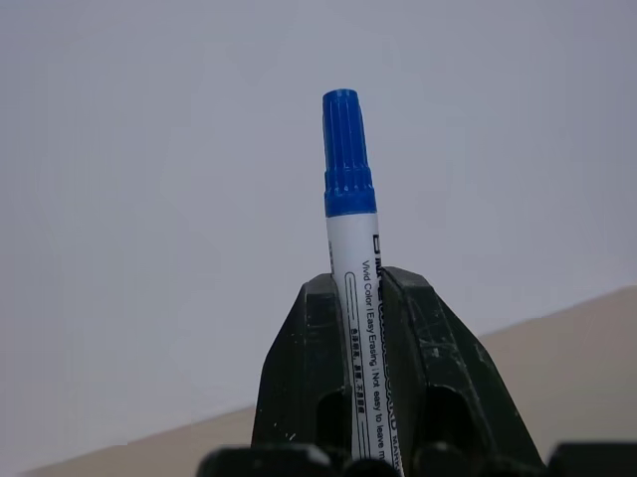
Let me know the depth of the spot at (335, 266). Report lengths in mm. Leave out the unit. 93
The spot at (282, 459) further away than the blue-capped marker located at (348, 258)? No.
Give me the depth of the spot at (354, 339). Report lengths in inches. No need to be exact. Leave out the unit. 4
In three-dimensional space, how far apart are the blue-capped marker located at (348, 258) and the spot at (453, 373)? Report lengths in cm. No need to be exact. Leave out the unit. 4
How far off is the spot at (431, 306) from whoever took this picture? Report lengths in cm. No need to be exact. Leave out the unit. 7
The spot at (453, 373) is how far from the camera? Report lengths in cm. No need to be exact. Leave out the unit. 6
